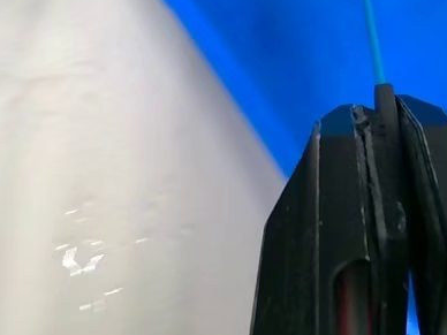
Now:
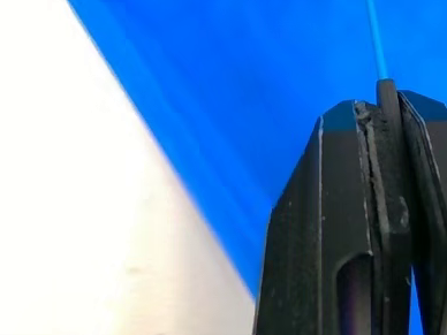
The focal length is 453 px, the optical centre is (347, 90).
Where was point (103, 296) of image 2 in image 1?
[106, 180]
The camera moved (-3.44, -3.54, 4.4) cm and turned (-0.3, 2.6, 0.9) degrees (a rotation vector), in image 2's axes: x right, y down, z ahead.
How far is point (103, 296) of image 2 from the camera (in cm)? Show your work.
Same point in image 1: (106, 180)
Lens distortion: small
With the camera's turn undone = (106, 180) rotated by (0.3, -2.6, -0.9) degrees = (81, 184)
Parallax in y = 184 − 296 = -112 px
Pixels from centre = 184 − 90 = 94 px
Depth = (focal length × move down − pixels from centre × move ahead) ÷ parallax = (453 × (-3.54) − 94 × 4.4) ÷ (-112) = (-1603.62 − 413.6) ÷ (-112) = -2017.22 ÷ (-112) = 18.0 cm
